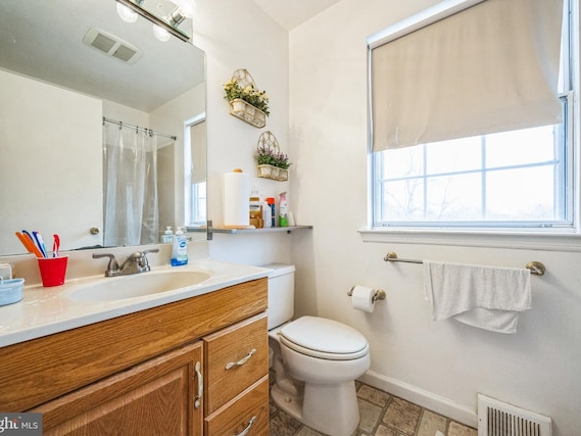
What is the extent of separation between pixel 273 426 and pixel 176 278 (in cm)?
90

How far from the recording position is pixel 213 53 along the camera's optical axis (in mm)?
1352

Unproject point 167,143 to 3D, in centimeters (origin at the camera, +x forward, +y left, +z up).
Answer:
(120, 60, 36)

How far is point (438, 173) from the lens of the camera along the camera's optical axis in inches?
52.3

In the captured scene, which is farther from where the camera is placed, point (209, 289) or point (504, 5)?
point (504, 5)

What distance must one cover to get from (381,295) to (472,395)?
608 mm

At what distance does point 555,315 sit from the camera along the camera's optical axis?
99 cm

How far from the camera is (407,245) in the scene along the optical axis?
4.36 feet

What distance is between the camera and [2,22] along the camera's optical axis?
82cm

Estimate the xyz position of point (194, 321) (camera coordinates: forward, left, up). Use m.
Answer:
(0.73, 0.28, -0.31)

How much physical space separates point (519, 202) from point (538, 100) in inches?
17.9

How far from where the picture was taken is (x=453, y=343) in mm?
1208

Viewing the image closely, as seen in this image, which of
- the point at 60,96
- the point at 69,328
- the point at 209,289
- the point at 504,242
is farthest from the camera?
the point at 504,242

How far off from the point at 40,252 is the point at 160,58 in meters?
0.97

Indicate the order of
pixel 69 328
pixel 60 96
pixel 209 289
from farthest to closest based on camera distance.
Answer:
pixel 60 96 > pixel 209 289 > pixel 69 328

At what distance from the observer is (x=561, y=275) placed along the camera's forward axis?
974mm

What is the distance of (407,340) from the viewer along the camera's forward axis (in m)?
1.34

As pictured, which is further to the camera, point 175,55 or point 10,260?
point 175,55

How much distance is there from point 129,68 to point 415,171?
5.03 ft

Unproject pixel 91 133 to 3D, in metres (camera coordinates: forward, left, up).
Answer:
(0.96, 0.77, 0.33)

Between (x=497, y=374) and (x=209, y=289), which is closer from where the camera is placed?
(x=209, y=289)

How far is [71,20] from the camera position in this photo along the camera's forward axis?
0.94m

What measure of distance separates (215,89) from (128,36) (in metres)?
0.41
